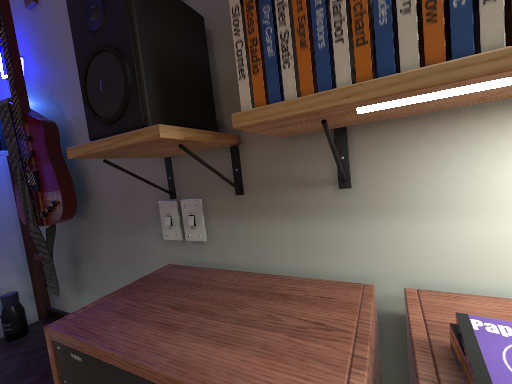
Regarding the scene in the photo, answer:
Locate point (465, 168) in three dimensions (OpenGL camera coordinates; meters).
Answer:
(0.338, 0.038, -0.404)

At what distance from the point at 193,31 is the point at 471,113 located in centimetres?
53.0

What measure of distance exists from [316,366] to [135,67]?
0.493m

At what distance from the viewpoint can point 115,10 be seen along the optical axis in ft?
1.327

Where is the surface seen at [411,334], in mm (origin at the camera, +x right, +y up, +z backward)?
(201, -184, -325)

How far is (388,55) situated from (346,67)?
0.043 m

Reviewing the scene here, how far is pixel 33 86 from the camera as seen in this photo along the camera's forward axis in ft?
3.164

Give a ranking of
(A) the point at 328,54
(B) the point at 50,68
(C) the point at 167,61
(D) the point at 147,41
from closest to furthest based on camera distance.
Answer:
(A) the point at 328,54 → (D) the point at 147,41 → (C) the point at 167,61 → (B) the point at 50,68

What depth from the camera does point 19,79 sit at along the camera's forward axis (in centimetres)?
82.2

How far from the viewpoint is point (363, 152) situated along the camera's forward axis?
0.469 m

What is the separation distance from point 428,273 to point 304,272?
0.753 ft

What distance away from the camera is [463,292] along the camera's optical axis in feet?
1.401

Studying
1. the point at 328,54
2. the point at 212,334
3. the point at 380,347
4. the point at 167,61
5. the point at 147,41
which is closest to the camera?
the point at 328,54

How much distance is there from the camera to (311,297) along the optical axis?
44.0 cm

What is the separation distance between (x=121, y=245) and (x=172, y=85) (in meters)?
0.613

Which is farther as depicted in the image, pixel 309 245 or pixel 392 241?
pixel 309 245

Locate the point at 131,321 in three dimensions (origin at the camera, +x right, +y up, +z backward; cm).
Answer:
(-21.3, -22.1, -42.9)

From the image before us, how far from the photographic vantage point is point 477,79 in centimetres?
24.1

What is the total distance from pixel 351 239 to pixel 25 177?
1037 mm

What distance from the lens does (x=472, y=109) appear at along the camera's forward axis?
39.1 cm

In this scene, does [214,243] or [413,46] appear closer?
[413,46]

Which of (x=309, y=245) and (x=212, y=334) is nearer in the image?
(x=212, y=334)

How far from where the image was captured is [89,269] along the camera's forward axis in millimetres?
951
